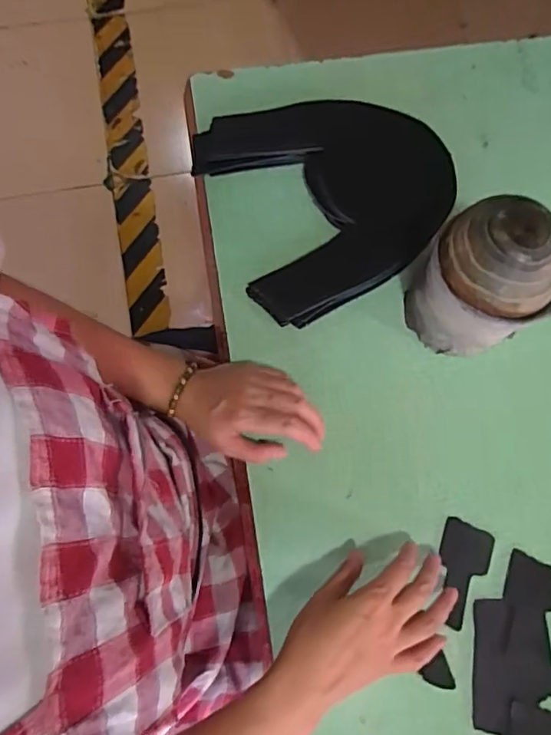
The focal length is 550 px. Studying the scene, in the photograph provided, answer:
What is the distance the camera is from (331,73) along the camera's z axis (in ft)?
2.004

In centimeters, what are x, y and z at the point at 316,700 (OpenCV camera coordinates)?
(2.9, 23.6, 39.3)

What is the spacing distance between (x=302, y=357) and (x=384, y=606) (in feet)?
0.772

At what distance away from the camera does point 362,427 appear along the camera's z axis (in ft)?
1.757

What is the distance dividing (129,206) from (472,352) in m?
1.067

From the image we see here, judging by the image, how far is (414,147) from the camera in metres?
0.591

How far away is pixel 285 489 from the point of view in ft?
1.711

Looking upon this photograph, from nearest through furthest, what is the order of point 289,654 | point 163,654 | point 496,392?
point 163,654, point 289,654, point 496,392

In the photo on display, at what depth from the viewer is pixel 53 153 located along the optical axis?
1423 millimetres

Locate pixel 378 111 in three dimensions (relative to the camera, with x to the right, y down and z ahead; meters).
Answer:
(0.111, -0.276, 0.599)

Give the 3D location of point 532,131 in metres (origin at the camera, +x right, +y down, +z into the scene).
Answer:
(0.289, -0.265, 0.622)

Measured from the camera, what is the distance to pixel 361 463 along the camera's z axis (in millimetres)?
529

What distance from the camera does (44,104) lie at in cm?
143.6

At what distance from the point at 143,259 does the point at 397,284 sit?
922mm

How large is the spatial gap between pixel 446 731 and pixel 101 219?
1.257m

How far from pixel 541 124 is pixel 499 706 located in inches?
23.43

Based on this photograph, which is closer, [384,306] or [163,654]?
[163,654]

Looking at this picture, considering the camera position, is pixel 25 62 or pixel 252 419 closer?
pixel 252 419

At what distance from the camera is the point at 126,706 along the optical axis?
0.902 feet

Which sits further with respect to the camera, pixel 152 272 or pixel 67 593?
pixel 152 272

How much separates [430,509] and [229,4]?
5.289ft

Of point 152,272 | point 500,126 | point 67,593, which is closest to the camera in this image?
point 67,593

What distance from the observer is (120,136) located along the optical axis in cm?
141.5
